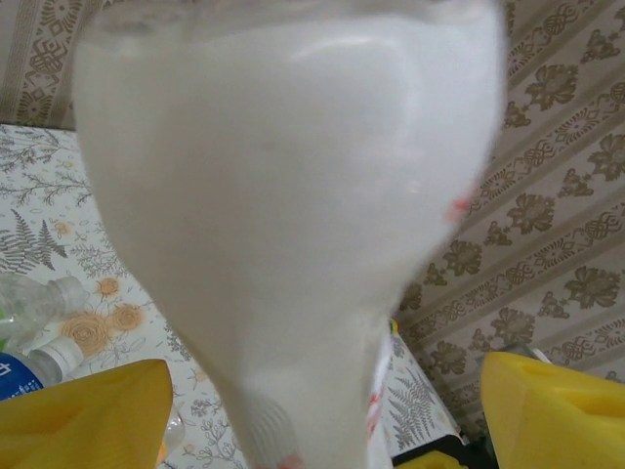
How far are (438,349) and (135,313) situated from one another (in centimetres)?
55.1

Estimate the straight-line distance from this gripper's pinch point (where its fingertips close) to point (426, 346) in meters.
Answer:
0.70

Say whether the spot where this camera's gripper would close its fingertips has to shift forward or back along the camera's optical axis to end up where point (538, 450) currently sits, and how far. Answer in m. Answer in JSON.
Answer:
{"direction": "back", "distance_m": 0.024}

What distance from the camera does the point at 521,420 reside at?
0.246ft

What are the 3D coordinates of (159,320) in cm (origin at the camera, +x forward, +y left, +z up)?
(41.5, 17.1, -9.4)

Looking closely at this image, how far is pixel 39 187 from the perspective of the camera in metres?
0.41

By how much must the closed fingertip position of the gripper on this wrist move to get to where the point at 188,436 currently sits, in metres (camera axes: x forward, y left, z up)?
(0.271, 0.124, -0.160)

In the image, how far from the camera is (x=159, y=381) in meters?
0.09

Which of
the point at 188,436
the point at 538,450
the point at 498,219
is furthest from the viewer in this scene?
the point at 498,219

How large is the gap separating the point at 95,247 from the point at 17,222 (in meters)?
0.07

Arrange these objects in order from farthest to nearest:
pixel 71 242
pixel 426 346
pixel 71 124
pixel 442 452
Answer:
pixel 426 346
pixel 71 124
pixel 71 242
pixel 442 452

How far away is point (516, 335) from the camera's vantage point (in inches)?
25.20

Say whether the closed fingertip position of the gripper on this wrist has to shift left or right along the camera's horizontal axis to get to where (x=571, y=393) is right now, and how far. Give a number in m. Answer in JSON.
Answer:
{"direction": "right", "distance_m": 0.045}

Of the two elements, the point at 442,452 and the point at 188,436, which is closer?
the point at 442,452

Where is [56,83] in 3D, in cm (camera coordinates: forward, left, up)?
(44.9, 31.0, 18.1)

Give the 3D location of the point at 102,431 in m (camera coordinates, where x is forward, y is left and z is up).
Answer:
(0.068, 0.039, -0.035)

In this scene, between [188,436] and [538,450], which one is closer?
[538,450]

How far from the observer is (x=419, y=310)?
738mm

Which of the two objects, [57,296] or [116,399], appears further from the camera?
[57,296]

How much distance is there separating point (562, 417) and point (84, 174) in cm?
52.5

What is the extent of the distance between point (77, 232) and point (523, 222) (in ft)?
2.08

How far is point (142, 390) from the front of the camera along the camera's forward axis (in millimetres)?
82

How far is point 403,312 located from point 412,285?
0.06 metres

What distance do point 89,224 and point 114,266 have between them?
58 mm

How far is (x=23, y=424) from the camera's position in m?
0.07

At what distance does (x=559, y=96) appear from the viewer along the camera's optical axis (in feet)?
1.86

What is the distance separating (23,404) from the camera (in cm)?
7.1
